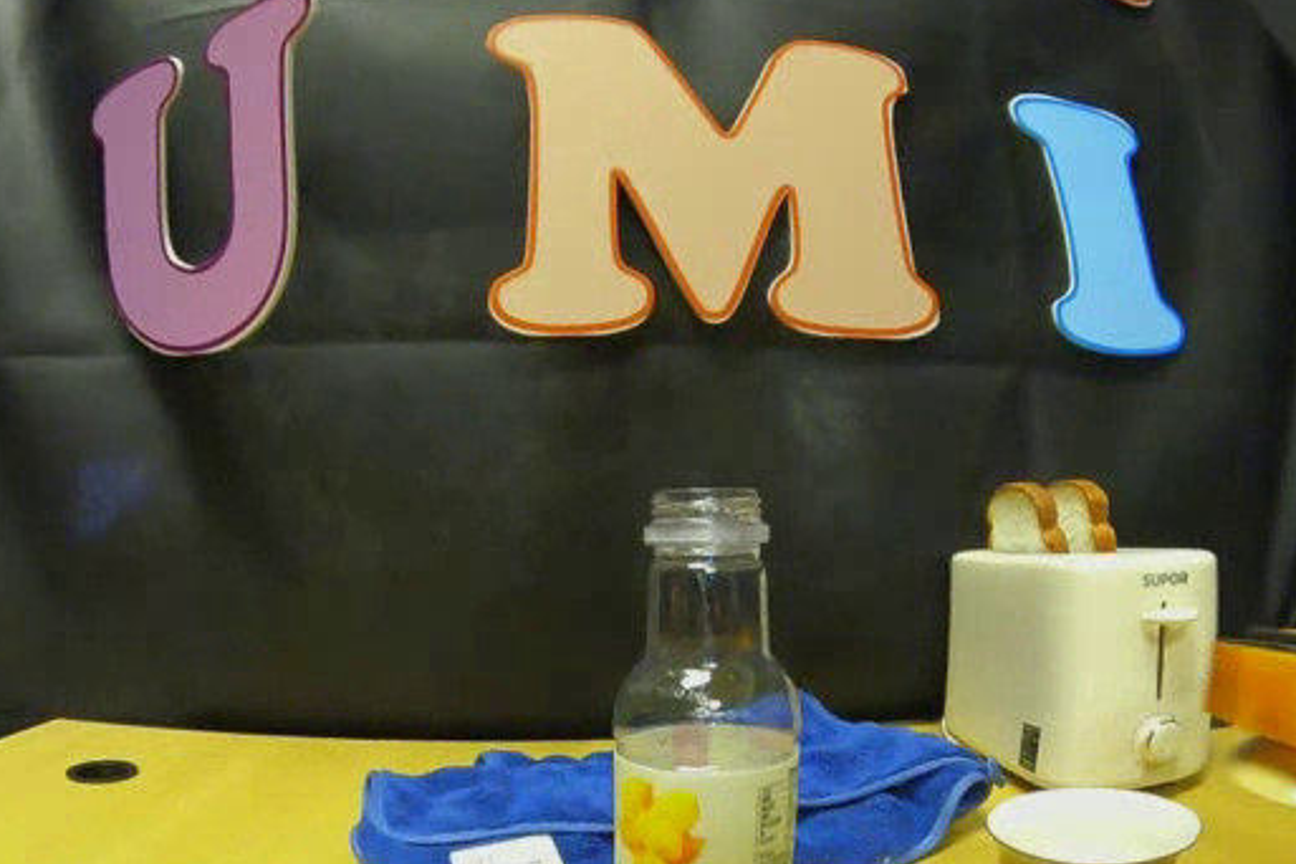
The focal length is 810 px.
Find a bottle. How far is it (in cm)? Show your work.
Pixel: (708, 716)
Edges: (615, 750), (797, 750)
Size in pixels = 797 − 615 = 182 px
True size ≈ 5.1 cm
Depth = focal length × true size / size in pixels = 810 × 5.1 / 182 = 22.7 cm
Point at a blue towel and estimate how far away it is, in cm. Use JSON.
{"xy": [496, 837], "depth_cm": 34.3}
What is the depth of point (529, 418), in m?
0.58
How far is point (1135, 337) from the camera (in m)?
0.56
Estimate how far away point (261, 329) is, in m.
0.56
